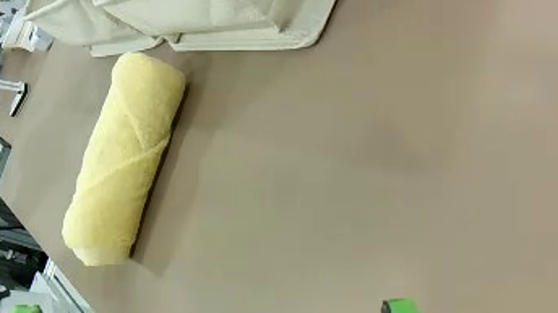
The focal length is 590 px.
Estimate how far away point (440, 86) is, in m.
0.362
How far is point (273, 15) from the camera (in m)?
0.454
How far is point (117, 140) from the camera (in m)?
0.593
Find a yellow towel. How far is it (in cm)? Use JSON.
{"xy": [133, 127], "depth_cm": 59.1}
